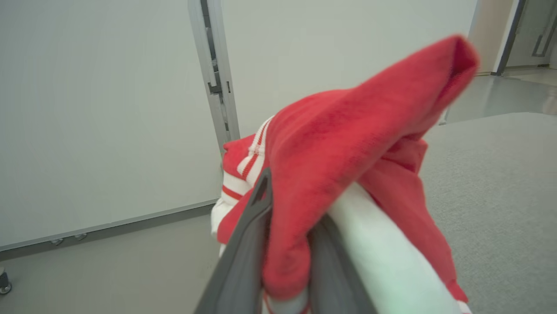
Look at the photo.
### Determine whether pixel <493, 64> is positioned farther from the camera than pixel <265, 79>.
Yep

### How far off is pixel <383, 236> from whoever took this picture?
69 millimeters

### Camera distance of pixel <52, 147>?
596 millimeters

### Given 100 millimeters, is pixel <370, 230> nearer the camera than that?
Yep

### What is the distance between the camera and pixel <190, 138>?
705 millimeters

### Give me the depth of pixel <493, 28>.
2588 millimeters

### Give the 3D distance separating pixel <493, 28> and pixel <265, 79>.
3668 millimeters

